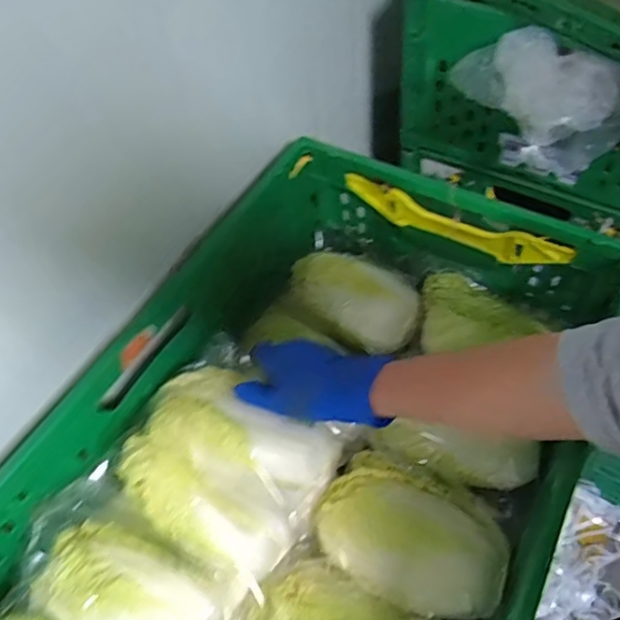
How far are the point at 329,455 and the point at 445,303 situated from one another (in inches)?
9.98

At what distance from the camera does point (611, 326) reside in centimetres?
36.8

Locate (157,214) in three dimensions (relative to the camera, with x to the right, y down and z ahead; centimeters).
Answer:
(-14.4, -9.2, 58.5)

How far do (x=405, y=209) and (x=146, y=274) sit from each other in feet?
0.990

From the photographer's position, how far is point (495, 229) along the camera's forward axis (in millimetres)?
638

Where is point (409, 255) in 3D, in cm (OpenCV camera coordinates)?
(13.0, -7.0, 74.4)

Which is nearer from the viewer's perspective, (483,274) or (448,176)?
(483,274)

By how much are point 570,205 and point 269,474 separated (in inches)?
22.63

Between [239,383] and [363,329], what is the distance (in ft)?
0.619

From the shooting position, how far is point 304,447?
0.542 meters

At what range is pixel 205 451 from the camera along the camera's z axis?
0.516 meters

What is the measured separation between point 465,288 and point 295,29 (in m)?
0.356

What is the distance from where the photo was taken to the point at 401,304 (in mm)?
699

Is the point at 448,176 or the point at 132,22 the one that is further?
the point at 448,176

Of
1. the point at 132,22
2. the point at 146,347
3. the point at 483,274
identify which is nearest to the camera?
the point at 132,22

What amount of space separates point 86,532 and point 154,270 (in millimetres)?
248

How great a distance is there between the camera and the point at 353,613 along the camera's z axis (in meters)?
0.499

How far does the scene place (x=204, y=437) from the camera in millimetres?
523

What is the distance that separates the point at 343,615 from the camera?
498 mm

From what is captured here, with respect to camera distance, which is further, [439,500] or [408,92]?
[408,92]

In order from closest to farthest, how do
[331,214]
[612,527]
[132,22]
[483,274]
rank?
[132,22]
[483,274]
[331,214]
[612,527]

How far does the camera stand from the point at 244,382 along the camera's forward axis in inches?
22.37

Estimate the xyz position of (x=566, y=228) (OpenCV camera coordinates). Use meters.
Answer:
(0.264, -0.084, 0.572)
